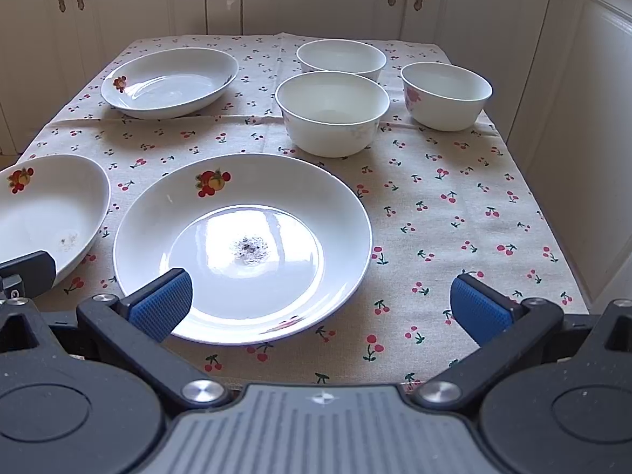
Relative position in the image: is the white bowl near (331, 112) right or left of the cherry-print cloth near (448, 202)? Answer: Left.
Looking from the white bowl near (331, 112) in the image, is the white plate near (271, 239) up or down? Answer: Down.
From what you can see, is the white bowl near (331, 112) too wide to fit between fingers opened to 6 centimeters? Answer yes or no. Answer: Yes.
